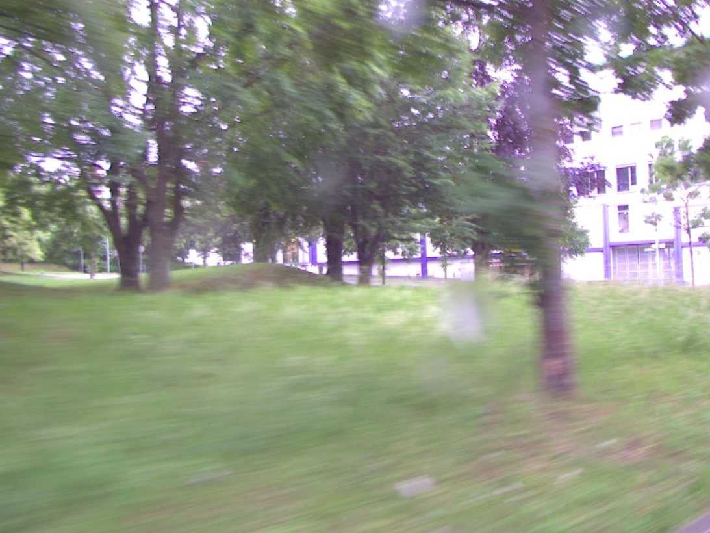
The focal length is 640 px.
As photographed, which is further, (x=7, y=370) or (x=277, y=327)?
(x=277, y=327)

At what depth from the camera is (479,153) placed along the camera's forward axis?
233 inches

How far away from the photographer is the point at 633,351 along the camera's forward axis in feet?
28.1

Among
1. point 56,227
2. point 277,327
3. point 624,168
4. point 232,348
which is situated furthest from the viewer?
point 624,168

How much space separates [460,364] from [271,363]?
2.14m

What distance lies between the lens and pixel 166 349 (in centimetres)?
811

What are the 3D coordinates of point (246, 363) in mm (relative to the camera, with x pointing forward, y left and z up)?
(7156, 1191, -1032)

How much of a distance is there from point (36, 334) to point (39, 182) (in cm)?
2227

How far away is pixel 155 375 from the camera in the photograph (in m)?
7.04

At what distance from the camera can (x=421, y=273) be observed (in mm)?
16087

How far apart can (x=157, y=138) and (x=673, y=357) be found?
49.8ft

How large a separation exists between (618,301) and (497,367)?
231 inches

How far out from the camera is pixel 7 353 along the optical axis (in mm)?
7472

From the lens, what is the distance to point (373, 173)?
92.0 feet

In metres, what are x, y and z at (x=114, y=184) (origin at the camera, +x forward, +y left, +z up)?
(25.40, 9.28, 3.04)

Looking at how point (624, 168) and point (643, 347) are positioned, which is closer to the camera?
point (643, 347)

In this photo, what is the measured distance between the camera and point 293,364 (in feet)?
24.3

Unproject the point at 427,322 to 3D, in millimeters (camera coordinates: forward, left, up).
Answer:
(10812, -1226, -903)

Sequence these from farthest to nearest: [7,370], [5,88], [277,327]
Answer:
[277,327] → [7,370] → [5,88]

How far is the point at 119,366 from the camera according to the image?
23.8 ft

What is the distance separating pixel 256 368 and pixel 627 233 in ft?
215

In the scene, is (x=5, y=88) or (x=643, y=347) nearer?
(x=5, y=88)

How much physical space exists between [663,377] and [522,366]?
1734 mm
